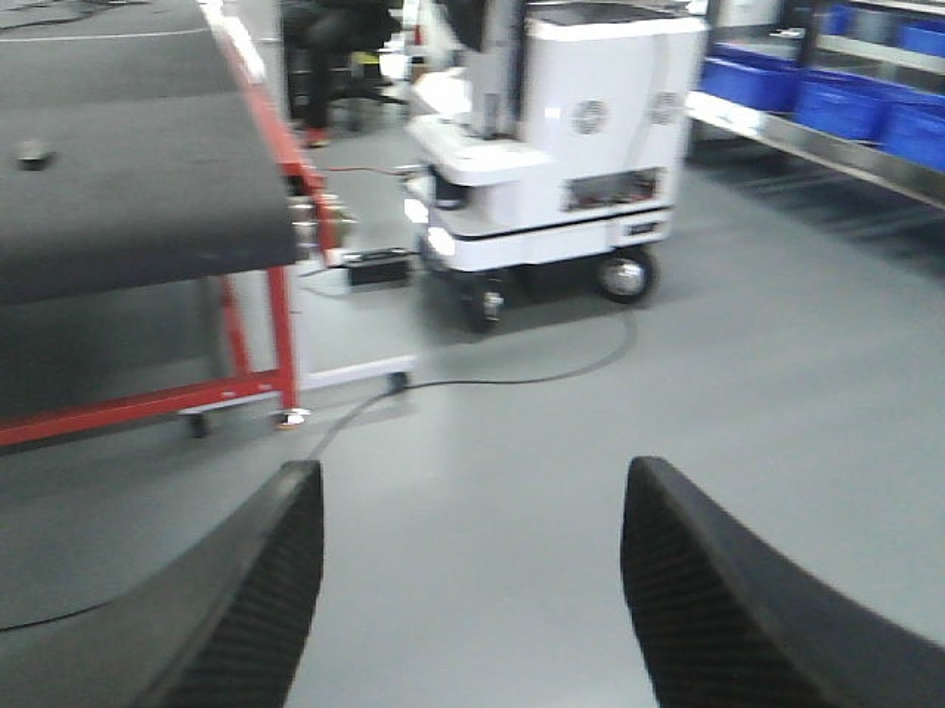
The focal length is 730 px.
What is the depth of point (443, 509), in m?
1.50
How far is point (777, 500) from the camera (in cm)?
157.1
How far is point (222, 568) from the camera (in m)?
0.08
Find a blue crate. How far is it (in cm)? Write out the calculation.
Location: (913, 136)
Endpoints: (913, 103), (913, 160)
Apparent size = 160 − 103 = 57 px
Actual size ≈ 19.1 cm
Depth = focal length × actual size / apparent size = 730 × 19.1 / 57 = 244.6 cm
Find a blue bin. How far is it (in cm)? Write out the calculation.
Location: (842, 103)
Endpoints: (798, 95), (887, 114)
Apparent size = √((887 − 798)² + (114 − 95)²) = 91 px
Actual size ≈ 34.6 cm
Depth = focal length × actual size / apparent size = 730 × 34.6 / 91 = 277.6 cm
